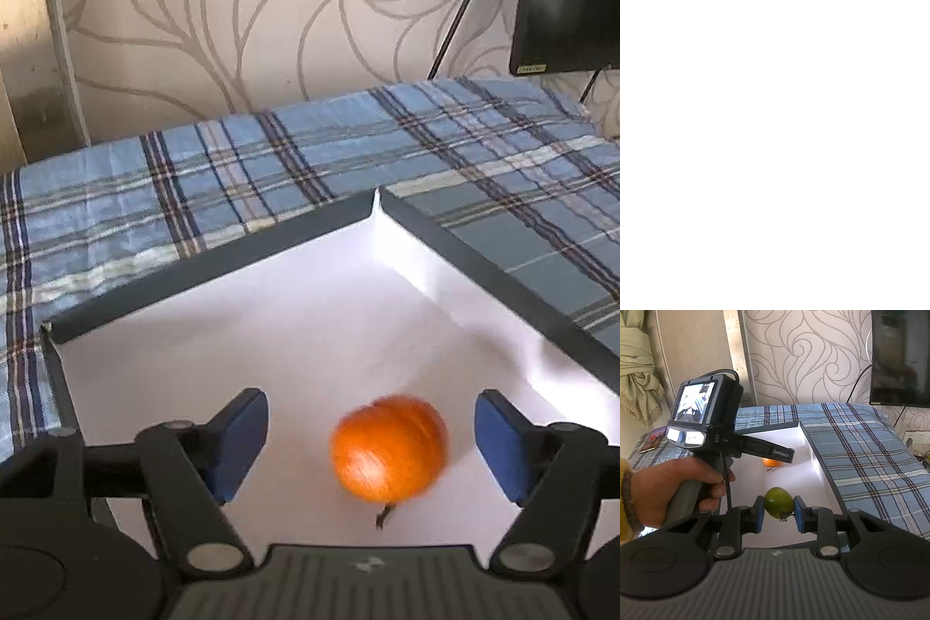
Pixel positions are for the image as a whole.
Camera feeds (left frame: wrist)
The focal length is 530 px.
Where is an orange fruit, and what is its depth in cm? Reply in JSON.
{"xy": [390, 449], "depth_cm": 15.9}
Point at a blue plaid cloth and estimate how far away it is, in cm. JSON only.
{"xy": [586, 202], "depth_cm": 33.3}
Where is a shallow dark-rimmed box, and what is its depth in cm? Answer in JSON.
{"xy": [205, 273], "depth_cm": 22.4}
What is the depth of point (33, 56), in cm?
33.1
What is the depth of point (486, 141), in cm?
38.3
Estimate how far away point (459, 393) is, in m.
0.21
